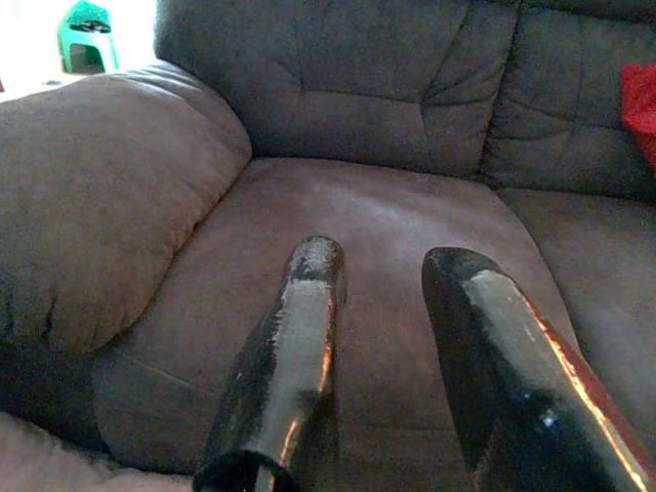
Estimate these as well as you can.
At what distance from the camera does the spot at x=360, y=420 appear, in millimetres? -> 392
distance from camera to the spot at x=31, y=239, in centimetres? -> 32.6
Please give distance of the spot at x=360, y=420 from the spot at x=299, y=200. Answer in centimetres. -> 30.3
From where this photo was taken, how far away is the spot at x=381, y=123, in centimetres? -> 73.1
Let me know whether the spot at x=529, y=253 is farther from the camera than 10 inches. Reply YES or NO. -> YES
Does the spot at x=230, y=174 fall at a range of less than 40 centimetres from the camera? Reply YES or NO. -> NO
